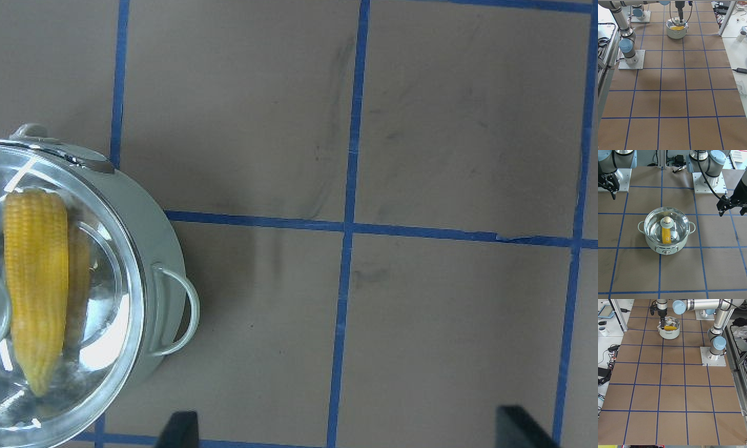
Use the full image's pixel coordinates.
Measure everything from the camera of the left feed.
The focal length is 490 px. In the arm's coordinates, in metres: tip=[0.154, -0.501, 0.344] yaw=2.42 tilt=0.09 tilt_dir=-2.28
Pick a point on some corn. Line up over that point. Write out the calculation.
Corn: at (33, 280)
Going straight down, the gripper lands at: (321, 295)
Offset right in the picture ~ -0.238 m
Offset up in the picture ~ 0.028 m
Picture right, in the arm's axes = (cos(yaw), sin(yaw)) = (cos(2.42), sin(2.42)) = (-0.751, 0.661)
Picture up, in the arm's axes = (-sin(yaw), cos(yaw)) = (-0.661, -0.751)
Move = offset right * picture right + offset up * picture up = -0.238 * (-0.751, 0.661) + 0.028 * (-0.661, -0.751) = (0.160, -0.178) m
Goal = tip + move = (0.154, -0.501) + (0.160, -0.178) = (0.314, -0.679) m
Distance to move = sqrt(0.160**2 + (-0.178)**2) = 0.239 m
Lined up already (within 0.02 m)? 0.239 >= 0.02, so no
